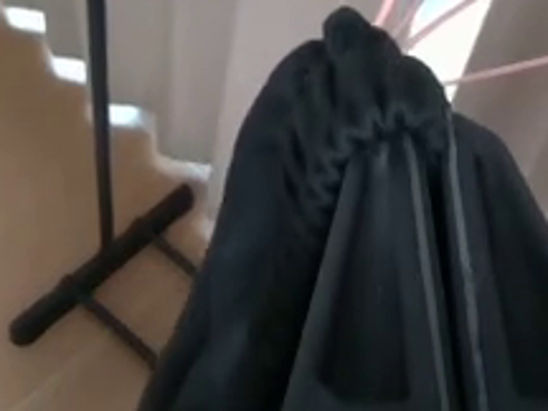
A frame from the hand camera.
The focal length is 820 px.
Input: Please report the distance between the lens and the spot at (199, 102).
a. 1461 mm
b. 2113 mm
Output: a. 1461 mm
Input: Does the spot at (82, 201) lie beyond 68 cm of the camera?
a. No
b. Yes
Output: b. Yes
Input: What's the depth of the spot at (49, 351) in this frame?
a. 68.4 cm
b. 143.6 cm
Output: b. 143.6 cm
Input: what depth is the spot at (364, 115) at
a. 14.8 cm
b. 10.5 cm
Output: b. 10.5 cm
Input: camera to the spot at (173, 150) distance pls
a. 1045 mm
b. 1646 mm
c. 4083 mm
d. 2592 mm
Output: b. 1646 mm
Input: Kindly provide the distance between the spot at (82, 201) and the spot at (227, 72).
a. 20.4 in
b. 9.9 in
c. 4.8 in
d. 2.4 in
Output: a. 20.4 in
